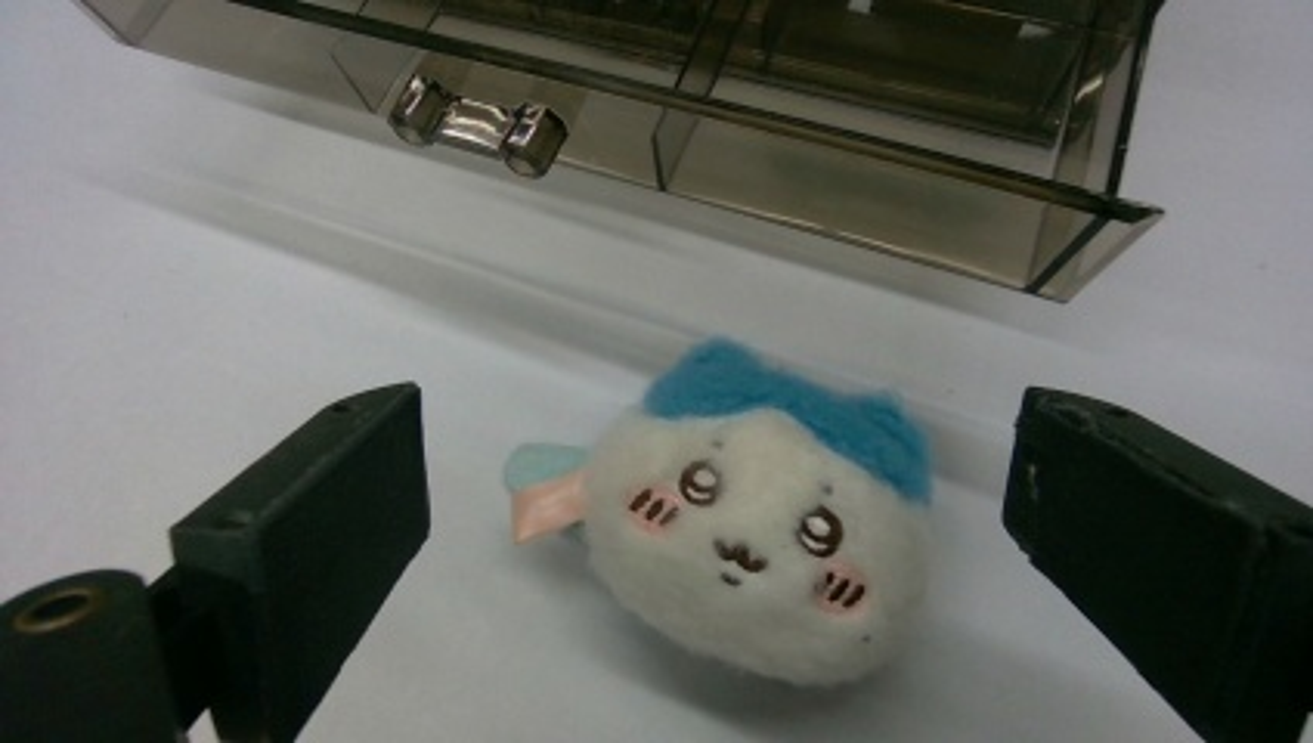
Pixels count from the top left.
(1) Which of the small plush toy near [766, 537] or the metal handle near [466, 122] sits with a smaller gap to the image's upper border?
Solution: the metal handle
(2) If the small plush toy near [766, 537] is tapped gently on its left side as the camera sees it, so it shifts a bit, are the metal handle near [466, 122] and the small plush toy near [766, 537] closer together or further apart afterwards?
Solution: further apart
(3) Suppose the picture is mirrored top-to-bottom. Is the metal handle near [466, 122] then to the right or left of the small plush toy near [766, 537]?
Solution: left
